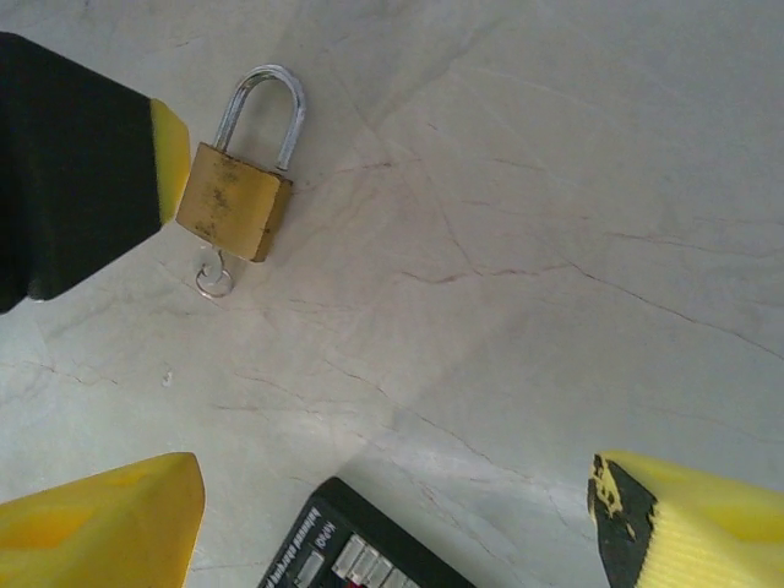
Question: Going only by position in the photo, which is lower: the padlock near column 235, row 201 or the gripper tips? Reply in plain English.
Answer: In the photo, the gripper tips appear lower than the padlock near column 235, row 201.

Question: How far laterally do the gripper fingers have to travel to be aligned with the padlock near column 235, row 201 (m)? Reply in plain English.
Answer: Centering the tool tip on the padlock near column 235, row 201 calls for a sideways translation of 0.067 metres to the left.

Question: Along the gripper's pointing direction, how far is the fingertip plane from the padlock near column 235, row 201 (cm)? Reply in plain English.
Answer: The approach depth from the fingertips to the padlock near column 235, row 201 is about 13.6 centimetres.

